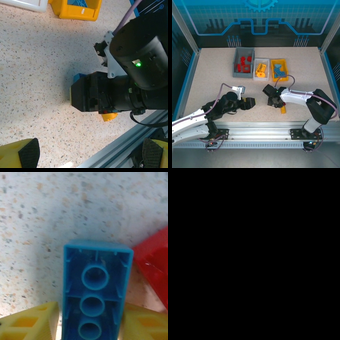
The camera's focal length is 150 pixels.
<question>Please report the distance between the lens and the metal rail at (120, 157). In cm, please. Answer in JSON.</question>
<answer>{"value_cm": 35.9}</answer>
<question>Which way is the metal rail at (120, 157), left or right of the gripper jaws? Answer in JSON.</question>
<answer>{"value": "right"}</answer>
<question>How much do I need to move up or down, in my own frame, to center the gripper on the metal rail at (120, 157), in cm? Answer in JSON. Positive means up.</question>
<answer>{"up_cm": -23.2}</answer>
